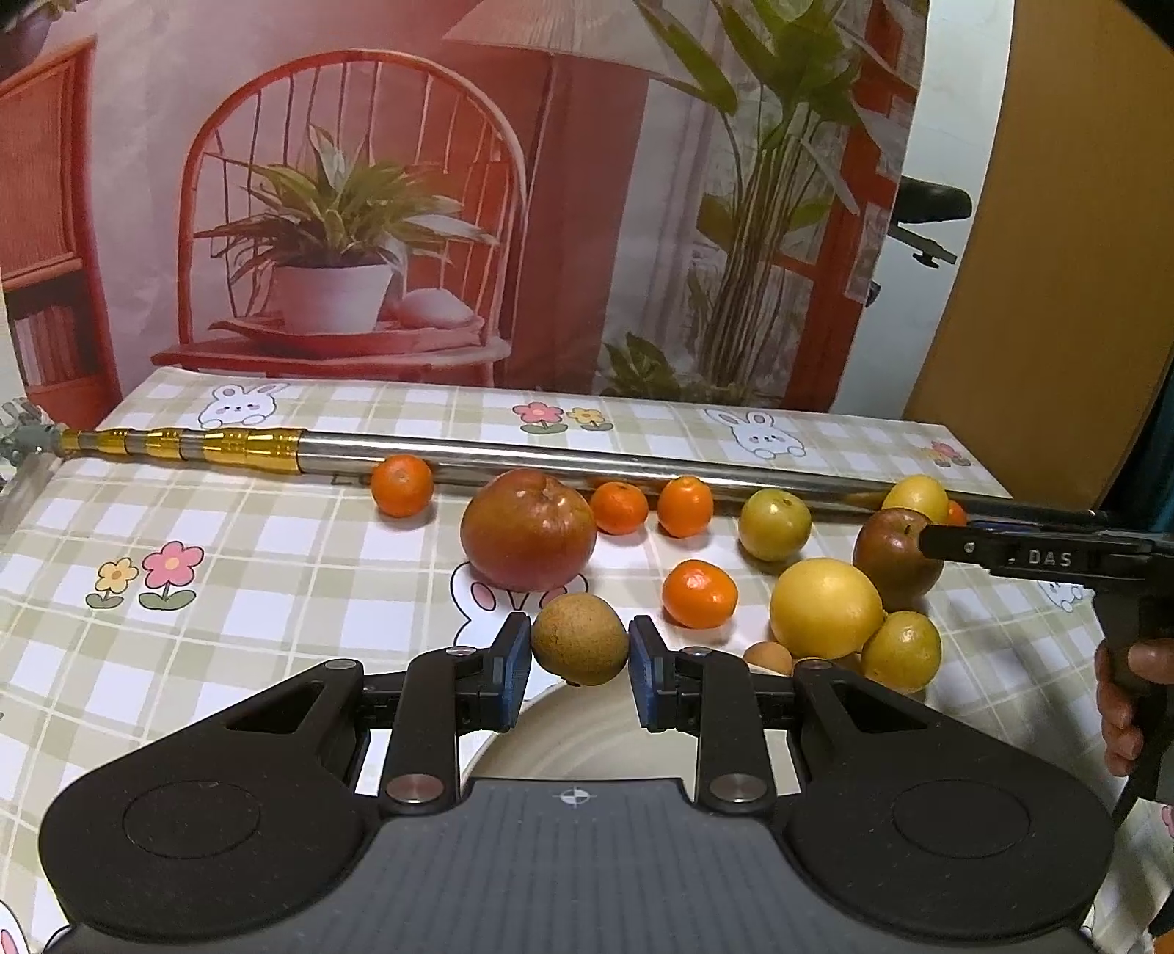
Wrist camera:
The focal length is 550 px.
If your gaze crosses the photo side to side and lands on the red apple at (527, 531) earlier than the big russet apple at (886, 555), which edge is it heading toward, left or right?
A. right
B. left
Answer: A
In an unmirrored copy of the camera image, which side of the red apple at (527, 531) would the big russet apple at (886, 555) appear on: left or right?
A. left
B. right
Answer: B
